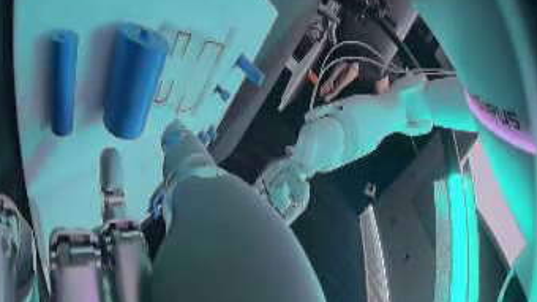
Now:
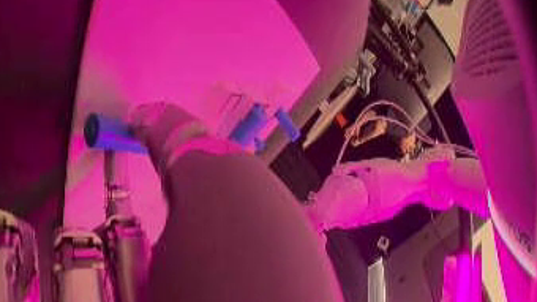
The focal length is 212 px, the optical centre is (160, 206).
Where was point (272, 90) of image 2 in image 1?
[228, 33]
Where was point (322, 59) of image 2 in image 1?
[279, 2]
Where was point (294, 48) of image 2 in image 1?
out of view
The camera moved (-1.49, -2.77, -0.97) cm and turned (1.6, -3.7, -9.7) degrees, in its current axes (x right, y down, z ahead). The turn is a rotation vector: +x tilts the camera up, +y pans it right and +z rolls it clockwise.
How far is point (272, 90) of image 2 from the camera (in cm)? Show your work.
In image 1: (228, 33)
Lens distortion: too large to triangulate
Depth by eye ~ 22.3 cm
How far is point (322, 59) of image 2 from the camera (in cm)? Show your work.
In image 1: (279, 2)
Lens distortion: too large to triangulate
Depth by eye ~ 25.6 cm
